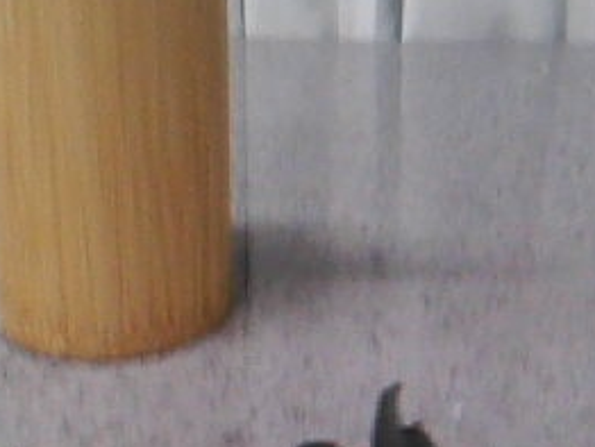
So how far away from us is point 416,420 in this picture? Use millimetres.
330 mm
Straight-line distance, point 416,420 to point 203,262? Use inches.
3.5 in
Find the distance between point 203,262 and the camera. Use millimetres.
367 mm
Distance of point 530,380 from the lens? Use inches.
13.8 in
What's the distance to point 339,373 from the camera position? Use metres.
0.356 m
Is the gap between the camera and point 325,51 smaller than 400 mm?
no
